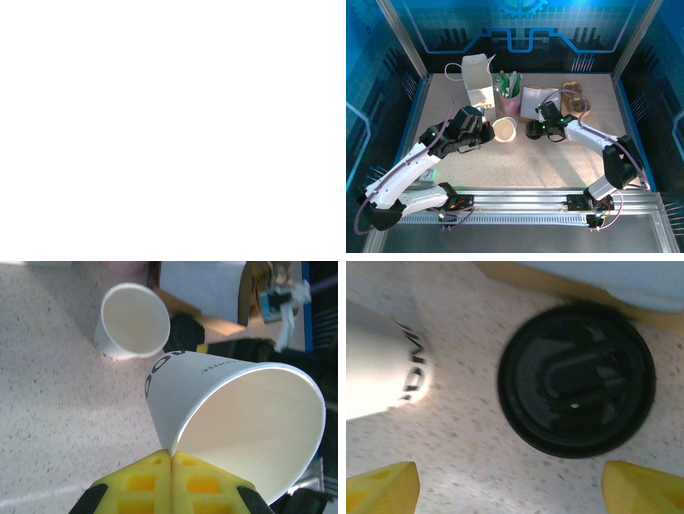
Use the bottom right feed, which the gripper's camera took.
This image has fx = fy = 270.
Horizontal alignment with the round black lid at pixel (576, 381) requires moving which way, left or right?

Going by the photo, right.

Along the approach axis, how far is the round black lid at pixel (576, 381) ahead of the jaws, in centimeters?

5.5 centimeters ahead.

